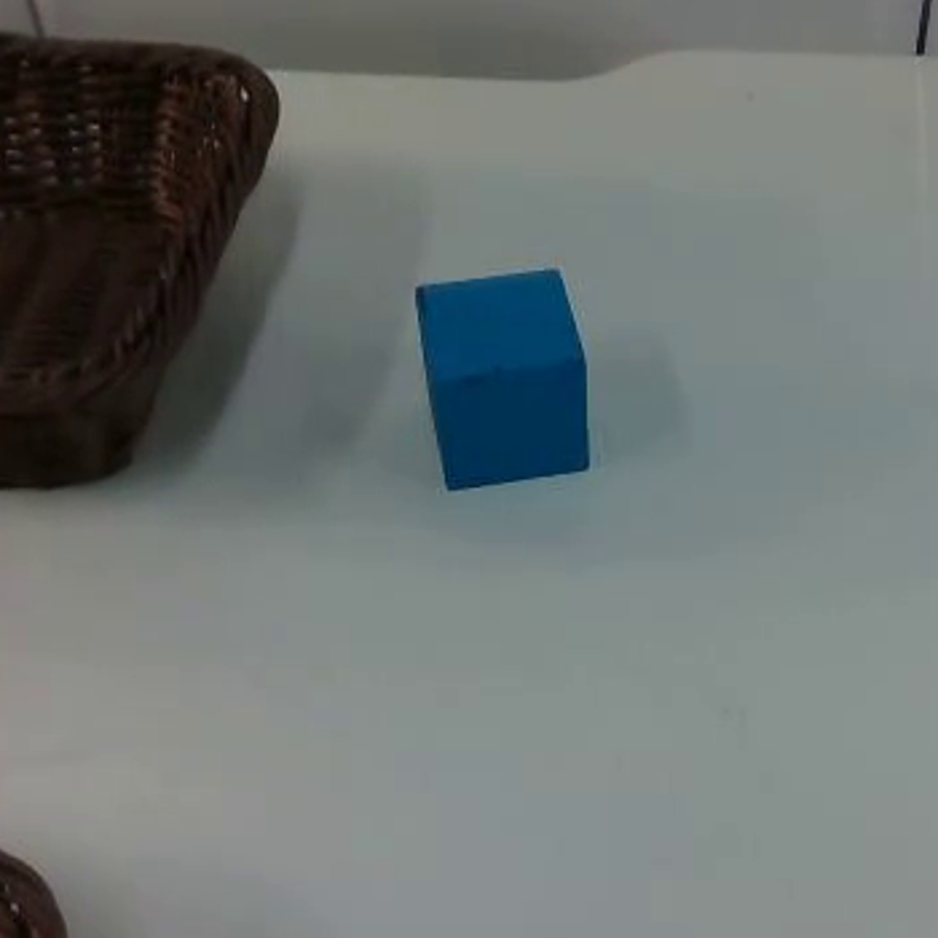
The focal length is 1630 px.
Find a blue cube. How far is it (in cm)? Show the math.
Pixel: (505, 381)
Edge pixels: (492, 278), (522, 482)
Span in the image = √((522 − 492)² + (482 − 278)²) = 206 px
Actual span ≈ 6.7 cm
Depth = focal length × actual span ÷ span in the image = 1630 × 6.7 ÷ 206 = 53.0 cm
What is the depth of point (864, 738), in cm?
47.8
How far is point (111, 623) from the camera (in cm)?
51.1
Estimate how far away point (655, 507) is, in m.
0.541
